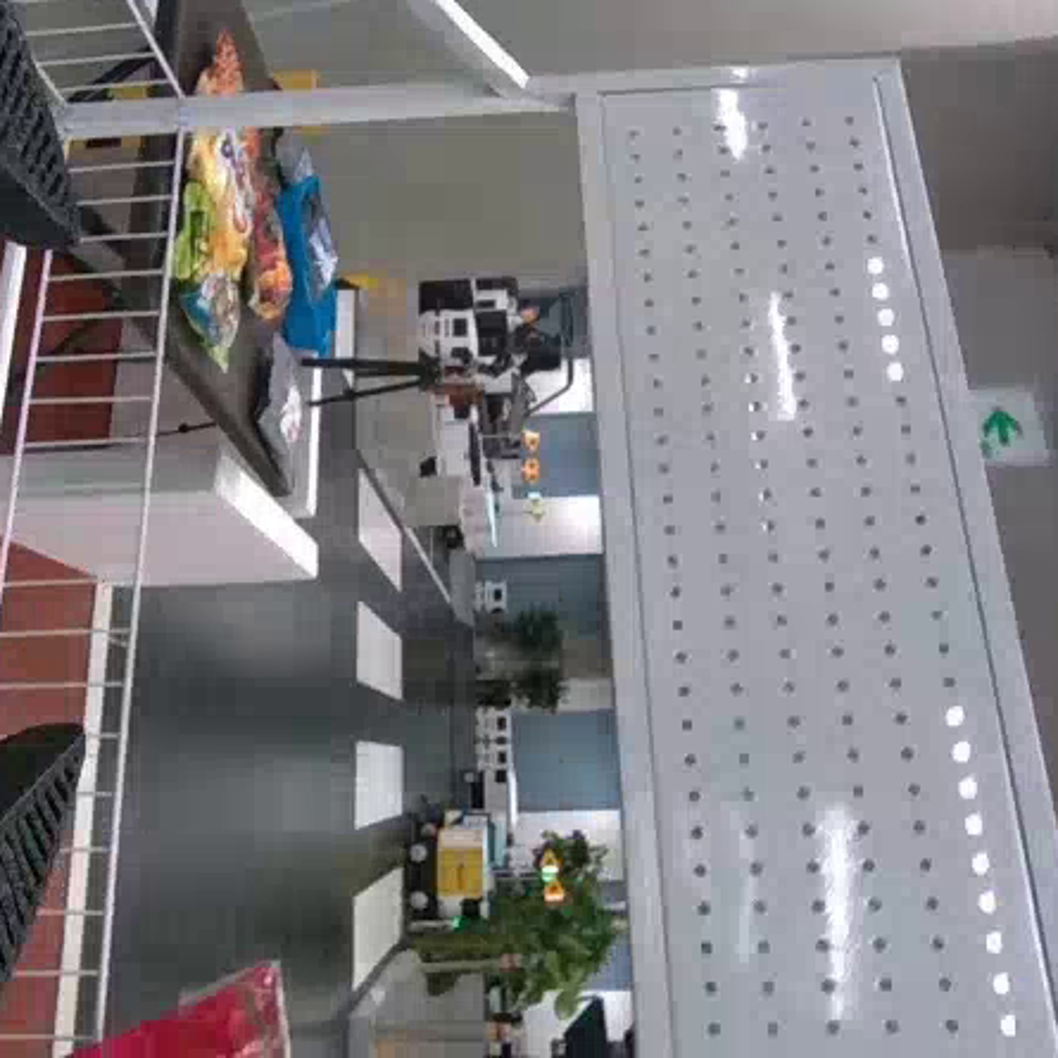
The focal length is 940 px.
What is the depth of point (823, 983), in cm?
39.7
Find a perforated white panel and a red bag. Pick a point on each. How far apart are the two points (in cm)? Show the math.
Perforated white panel: at (800, 536), depth ≈ 46.2 cm
Red bag: at (212, 1021), depth ≈ 40.0 cm
Offset in the image plane ≈ 34.3 cm
Depth offset = 46.2 - 40.0 = 6.2 cm
Straight-line distance = sqrt(offset in the image plane^2 + depth offset^2) = sqrt(34.3^2 + 6.2^2) = 34.9 cm
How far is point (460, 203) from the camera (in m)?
2.346
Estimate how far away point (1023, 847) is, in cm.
40.8
